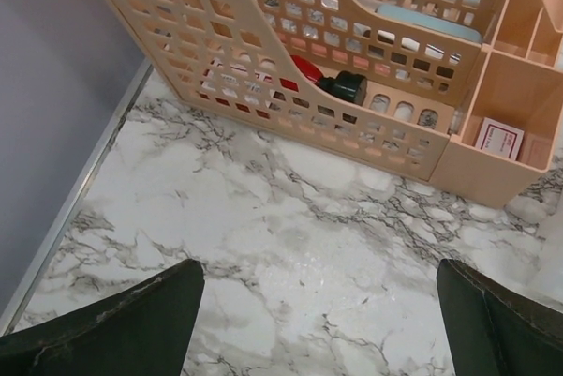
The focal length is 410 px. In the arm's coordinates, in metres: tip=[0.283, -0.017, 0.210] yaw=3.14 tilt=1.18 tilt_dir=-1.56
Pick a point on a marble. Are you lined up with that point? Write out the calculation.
Marble: pixel (318, 236)
Spot straight below the gripper: (335, 312)
Gap right in the image: about -0.014 m
Gap up in the image: about 0.064 m
Image right, in the arm's axes = (cos(yaw), sin(yaw)) = (cos(3.14), sin(3.14)) = (-1.000, 0.002)
Image up, in the arm's axes = (-sin(yaw), cos(yaw)) = (-0.002, -1.000)
Move = gap right * image right + gap up * image up = -0.014 * (-1.000, 0.002) + 0.064 * (-0.002, -1.000) = (0.014, -0.064) m
Goal = tip + move = (0.283, -0.017) + (0.014, -0.064) = (0.297, -0.081) m
Distance to move = sqrt(0.014^2 + (-0.064)^2) = 0.066 m
Lined up (within 0.02 m)? 0.066 >= 0.02, so no
